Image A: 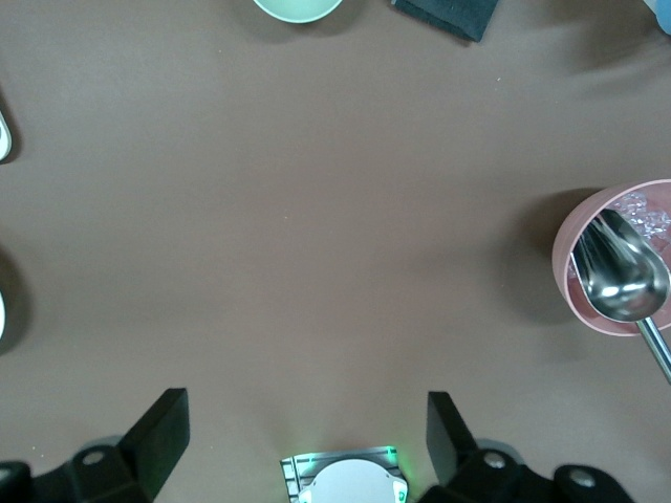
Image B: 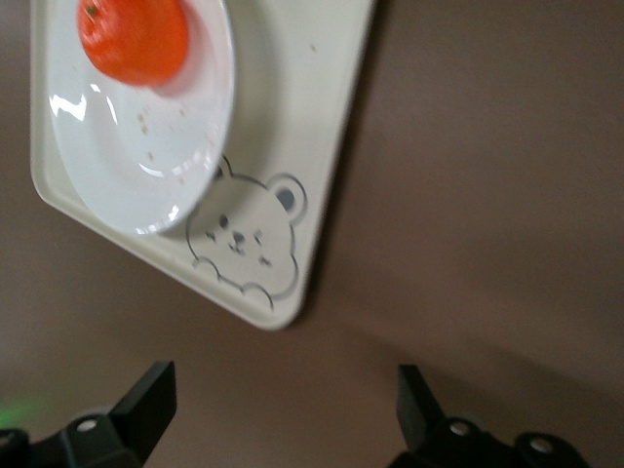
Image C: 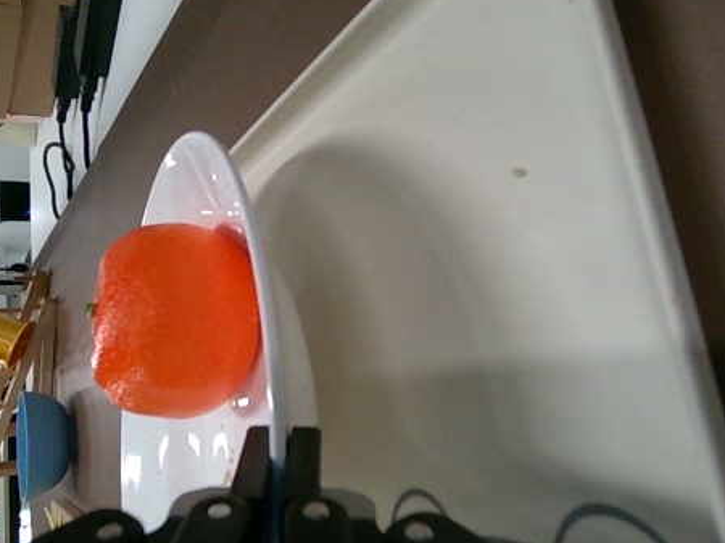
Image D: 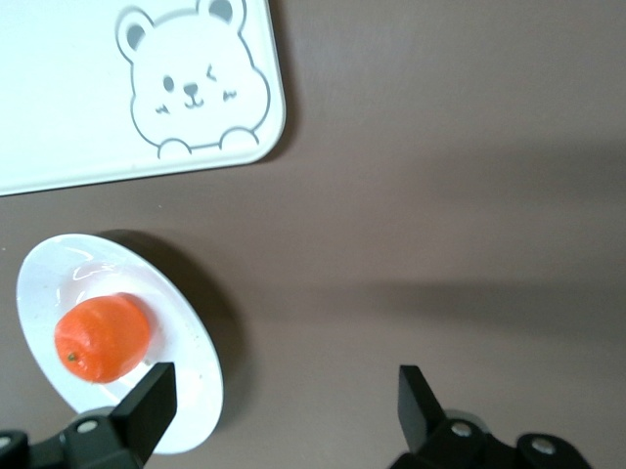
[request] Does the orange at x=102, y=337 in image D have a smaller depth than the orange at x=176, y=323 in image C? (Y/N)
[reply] N.
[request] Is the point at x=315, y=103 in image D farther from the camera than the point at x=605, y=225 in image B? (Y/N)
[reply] Y.
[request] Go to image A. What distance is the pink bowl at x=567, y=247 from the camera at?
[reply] 46.9 centimeters.
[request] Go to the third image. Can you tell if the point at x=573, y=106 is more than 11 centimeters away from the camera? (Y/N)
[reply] Y.
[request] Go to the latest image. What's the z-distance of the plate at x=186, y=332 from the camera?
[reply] 33.4 centimeters.
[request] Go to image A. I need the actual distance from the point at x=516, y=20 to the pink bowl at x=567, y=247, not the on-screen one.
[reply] 27.0 centimeters.
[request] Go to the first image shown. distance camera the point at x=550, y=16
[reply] 46.3 centimeters.
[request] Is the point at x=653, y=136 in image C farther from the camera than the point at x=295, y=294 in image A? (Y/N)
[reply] N.
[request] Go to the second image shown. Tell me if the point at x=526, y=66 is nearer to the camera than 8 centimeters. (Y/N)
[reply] N.
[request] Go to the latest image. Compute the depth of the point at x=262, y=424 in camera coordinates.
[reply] 34.9 centimeters.
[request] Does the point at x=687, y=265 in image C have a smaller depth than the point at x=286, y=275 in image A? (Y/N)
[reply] Y.
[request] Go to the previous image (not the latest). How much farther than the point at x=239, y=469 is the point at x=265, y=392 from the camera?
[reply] 8.9 centimeters.
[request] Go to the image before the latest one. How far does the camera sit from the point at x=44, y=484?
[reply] 74.1 centimeters.
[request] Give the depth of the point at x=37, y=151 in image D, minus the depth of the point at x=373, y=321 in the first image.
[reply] -26.5 centimeters.
